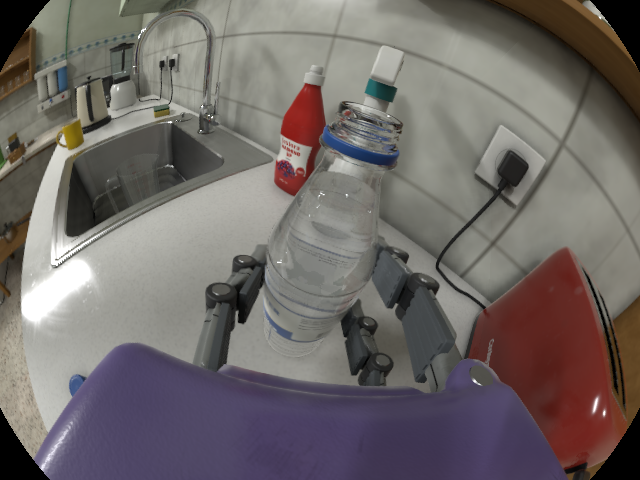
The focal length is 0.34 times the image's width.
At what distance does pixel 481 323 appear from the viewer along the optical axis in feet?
0.783

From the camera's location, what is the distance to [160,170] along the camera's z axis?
2.051 feet

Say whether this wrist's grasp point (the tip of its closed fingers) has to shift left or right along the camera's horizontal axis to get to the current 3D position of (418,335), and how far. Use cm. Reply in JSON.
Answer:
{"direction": "right", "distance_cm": 4.1}

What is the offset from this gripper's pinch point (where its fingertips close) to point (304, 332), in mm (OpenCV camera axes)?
(-5, 34, -9)

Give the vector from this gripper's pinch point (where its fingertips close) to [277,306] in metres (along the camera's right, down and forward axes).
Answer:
(-0.020, 0.012, -0.020)

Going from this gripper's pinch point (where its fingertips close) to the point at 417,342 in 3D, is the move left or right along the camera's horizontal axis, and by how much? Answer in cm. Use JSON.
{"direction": "right", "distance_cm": 3.9}

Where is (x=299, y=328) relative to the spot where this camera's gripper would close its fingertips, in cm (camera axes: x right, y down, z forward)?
(-0.8, 2.9, -1.3)

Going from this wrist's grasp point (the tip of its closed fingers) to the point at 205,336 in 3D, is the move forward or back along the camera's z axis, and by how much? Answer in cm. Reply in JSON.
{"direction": "back", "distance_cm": 7.7}

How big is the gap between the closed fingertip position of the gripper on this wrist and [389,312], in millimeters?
164

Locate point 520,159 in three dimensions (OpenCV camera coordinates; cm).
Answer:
(24.9, -10.0, 17.6)

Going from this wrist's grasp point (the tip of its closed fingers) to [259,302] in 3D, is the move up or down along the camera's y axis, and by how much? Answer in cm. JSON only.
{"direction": "down", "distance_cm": 4.3}

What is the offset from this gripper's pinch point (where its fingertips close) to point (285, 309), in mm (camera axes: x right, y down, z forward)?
(-15, 13, -25)

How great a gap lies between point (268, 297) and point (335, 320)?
0.146ft

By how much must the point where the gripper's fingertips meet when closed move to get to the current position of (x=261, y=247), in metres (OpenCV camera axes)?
(-0.035, -0.022, 0.002)

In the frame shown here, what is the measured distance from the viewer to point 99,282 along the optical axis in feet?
0.574

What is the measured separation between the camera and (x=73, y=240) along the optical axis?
0.617ft

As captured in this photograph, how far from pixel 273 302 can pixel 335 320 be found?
40 millimetres

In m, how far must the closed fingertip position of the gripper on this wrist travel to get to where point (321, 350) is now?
0.110

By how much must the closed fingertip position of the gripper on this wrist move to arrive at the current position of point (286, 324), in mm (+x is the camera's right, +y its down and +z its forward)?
(-17, 28, -11)

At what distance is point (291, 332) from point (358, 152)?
0.121 meters
